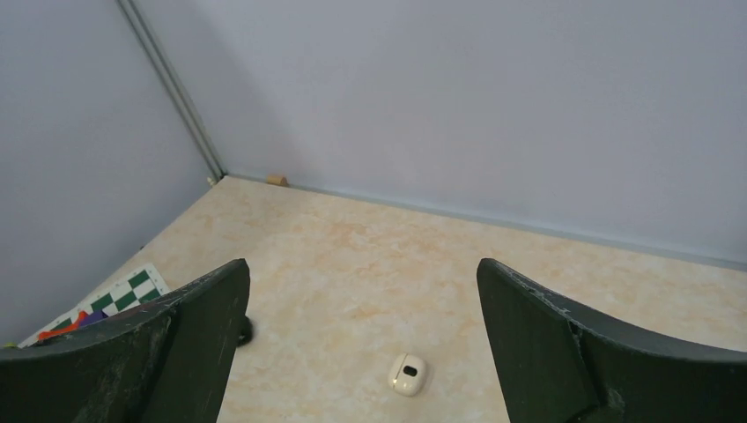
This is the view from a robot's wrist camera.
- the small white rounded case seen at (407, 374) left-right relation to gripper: Right
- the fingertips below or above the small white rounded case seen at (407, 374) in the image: Above
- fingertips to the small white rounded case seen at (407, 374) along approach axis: 0.084 m
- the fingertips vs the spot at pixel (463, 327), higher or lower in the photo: Higher
